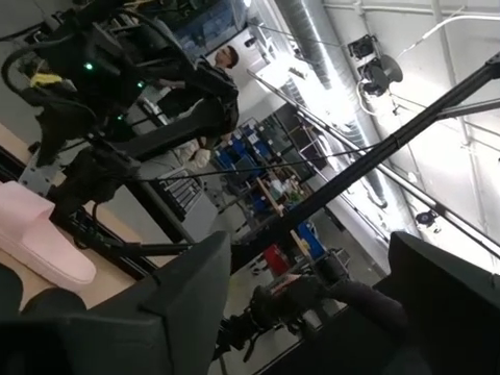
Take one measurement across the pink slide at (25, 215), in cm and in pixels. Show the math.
Real span ≈ 9.1 cm
Endpoints: (3, 249), (39, 196)
Span in pixels = √((39 - 3)² + (249 - 196)²) = 64 px
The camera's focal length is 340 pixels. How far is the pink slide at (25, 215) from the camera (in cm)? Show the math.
Distance = focal length × real span / span in pixels = 340 × 9.1 / 64 = 48.3 cm
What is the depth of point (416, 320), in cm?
9.1
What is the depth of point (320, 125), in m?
5.106
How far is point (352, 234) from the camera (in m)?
5.119
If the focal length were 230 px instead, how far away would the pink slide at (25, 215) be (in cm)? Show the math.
Distance = focal length × real span / span in pixels = 230 × 9.1 / 64 = 32.7 cm
